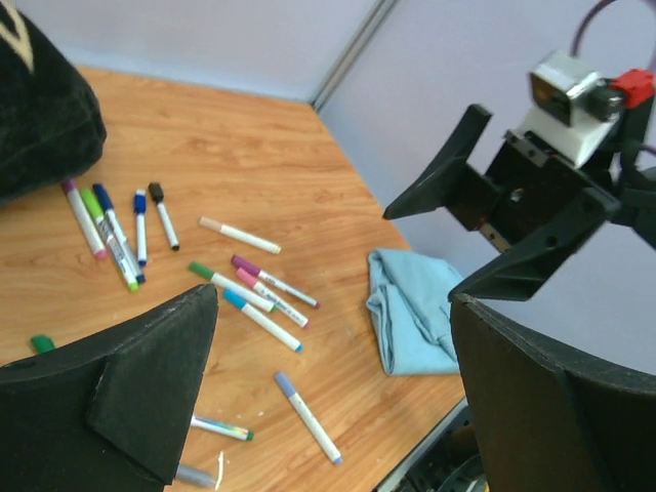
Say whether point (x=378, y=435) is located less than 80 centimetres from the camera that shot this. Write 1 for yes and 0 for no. 1
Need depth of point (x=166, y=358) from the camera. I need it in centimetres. 10.7
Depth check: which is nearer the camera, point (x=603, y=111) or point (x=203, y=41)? point (x=603, y=111)
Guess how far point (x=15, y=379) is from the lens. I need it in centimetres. 6.0
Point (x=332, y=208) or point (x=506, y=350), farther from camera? point (x=332, y=208)
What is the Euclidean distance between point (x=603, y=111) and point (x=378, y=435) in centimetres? 43.2
